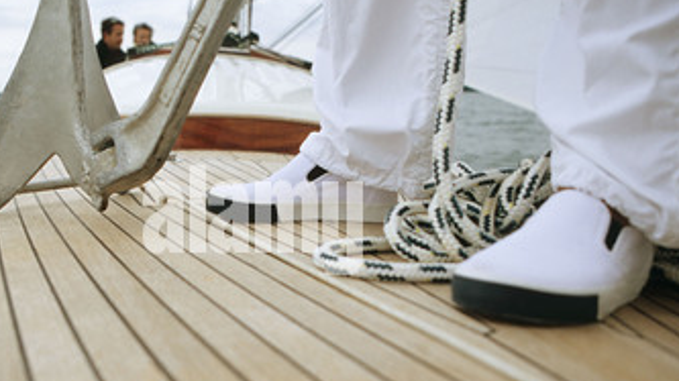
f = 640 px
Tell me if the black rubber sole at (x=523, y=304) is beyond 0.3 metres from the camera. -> yes
